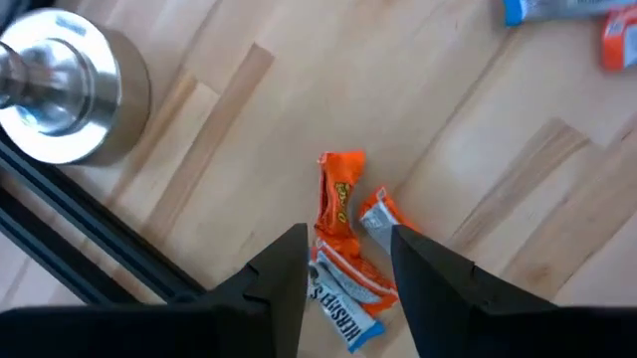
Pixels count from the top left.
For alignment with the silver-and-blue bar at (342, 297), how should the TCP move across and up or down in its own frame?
right 0.2 inches, down 4.6 inches
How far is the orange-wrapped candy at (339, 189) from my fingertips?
5.0 inches
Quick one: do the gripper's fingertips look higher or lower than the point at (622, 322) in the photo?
higher
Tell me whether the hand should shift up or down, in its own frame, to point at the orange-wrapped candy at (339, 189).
down
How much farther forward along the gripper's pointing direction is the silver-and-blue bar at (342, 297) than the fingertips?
4.3 inches
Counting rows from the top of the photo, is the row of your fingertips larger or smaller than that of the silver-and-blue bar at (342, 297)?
smaller
